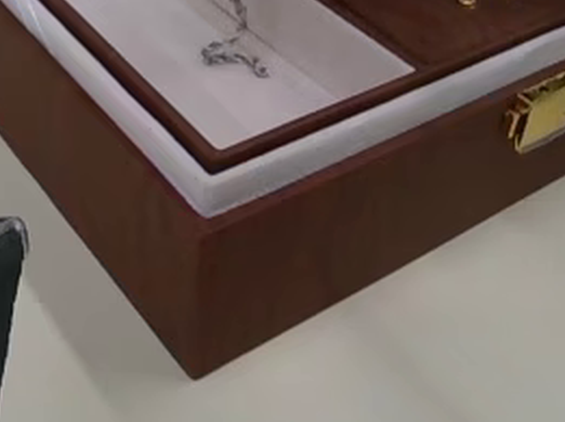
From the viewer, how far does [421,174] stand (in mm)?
215

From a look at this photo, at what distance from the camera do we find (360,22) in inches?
8.85

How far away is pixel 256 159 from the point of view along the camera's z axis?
17.9 centimetres

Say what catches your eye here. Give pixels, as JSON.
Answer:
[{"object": "chain", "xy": [239, 53]}]

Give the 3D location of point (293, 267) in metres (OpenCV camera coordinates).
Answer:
(0.002, 0.013, 0.202)

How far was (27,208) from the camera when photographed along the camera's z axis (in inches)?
9.60

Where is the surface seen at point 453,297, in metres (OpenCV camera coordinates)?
(0.046, 0.023, 0.233)

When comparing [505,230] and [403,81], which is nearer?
[403,81]

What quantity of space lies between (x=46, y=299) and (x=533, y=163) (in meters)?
0.143

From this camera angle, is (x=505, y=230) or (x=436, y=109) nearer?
(x=436, y=109)

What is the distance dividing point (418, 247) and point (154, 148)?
87 millimetres

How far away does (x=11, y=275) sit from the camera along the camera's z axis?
0.313ft

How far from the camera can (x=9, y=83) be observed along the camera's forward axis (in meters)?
0.241

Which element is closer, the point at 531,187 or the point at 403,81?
the point at 403,81

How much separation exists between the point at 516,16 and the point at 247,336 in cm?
11.3

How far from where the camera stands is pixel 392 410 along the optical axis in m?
0.206

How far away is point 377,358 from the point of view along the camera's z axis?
0.217m
